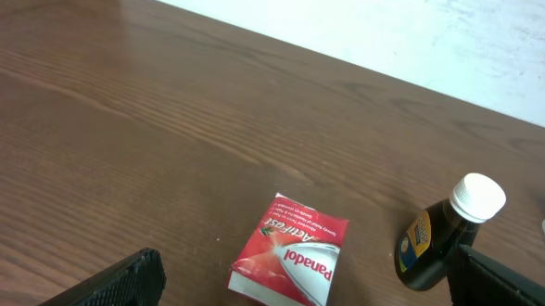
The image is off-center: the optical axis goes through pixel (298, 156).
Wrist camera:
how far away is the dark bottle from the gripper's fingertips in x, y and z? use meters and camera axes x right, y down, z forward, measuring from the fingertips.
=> (0.109, 0.018, 0.126)
